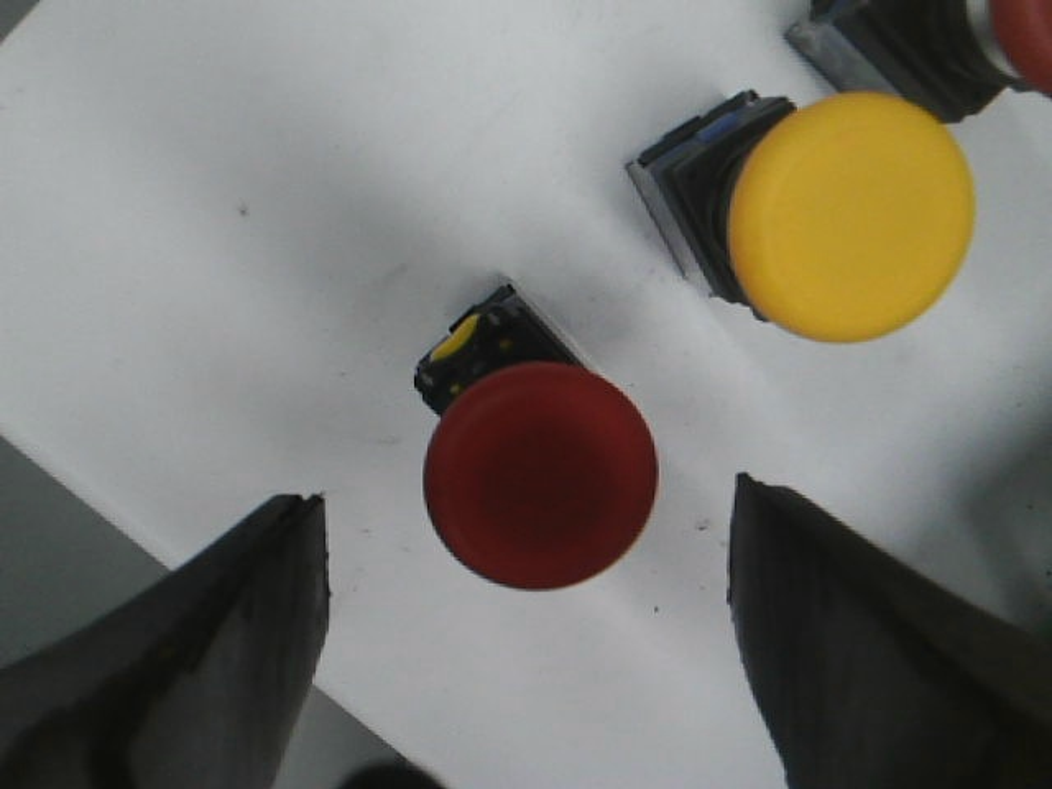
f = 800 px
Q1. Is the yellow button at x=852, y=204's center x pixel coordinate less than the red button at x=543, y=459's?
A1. no

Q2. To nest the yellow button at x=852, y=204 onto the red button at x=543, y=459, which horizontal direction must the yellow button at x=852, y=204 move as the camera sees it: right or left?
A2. left

